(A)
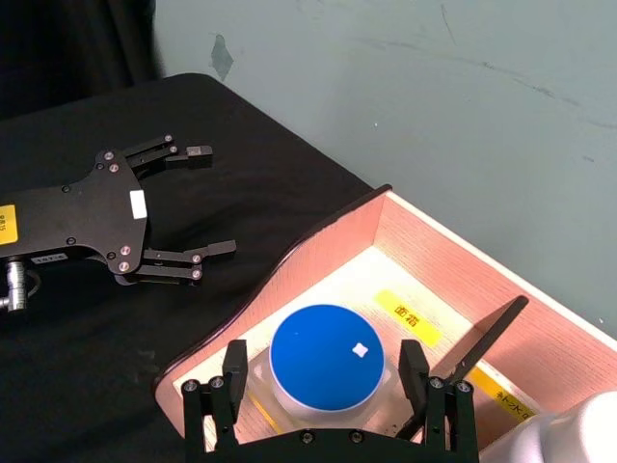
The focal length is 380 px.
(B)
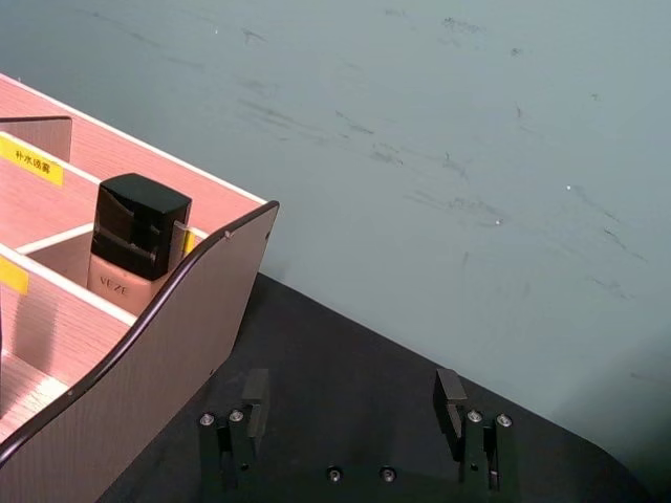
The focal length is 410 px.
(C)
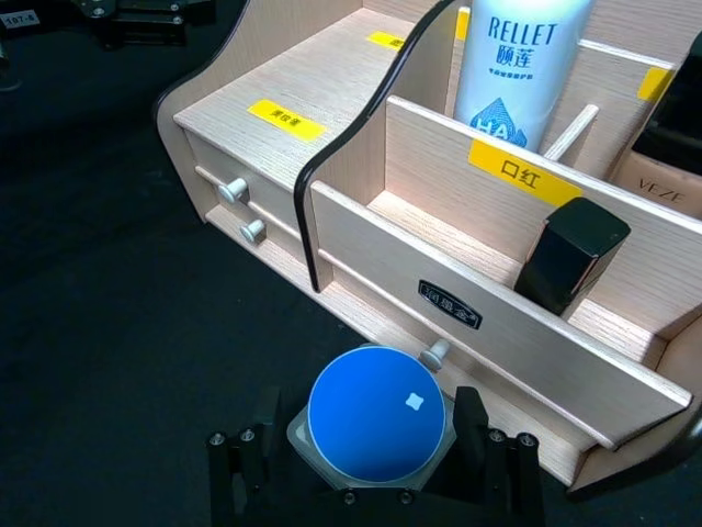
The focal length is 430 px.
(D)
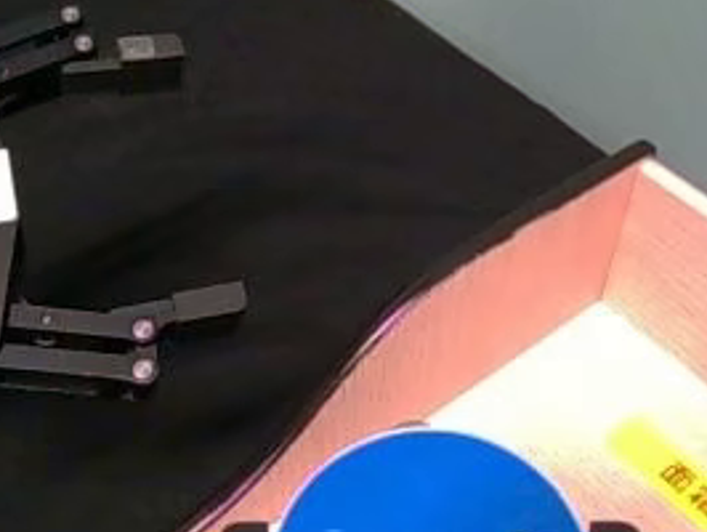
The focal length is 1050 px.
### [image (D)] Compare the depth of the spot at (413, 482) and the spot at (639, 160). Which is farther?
The spot at (639, 160).

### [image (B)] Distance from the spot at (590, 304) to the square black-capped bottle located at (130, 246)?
37.9 centimetres.

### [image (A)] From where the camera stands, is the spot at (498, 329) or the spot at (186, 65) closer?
The spot at (498, 329).

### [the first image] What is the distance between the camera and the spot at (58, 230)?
22.4 centimetres.

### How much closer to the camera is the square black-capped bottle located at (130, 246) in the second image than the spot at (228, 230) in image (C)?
9.4 centimetres.

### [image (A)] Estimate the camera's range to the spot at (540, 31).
27.7 centimetres.

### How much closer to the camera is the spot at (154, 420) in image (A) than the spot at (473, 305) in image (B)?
12.8 centimetres.

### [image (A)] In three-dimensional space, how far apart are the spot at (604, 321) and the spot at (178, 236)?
41.9 centimetres.

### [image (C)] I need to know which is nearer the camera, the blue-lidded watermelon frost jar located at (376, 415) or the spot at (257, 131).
The blue-lidded watermelon frost jar located at (376, 415).

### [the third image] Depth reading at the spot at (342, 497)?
10.4 centimetres.

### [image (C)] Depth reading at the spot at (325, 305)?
25.8 centimetres.

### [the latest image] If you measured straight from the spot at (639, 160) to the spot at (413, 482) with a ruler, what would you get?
14.5 centimetres.

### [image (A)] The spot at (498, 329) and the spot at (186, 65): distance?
74.7 centimetres.

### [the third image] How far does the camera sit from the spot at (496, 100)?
18.0 centimetres.

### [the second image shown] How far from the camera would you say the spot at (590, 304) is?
37.3 centimetres.

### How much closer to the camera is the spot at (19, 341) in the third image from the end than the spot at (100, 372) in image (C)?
3.4 centimetres.

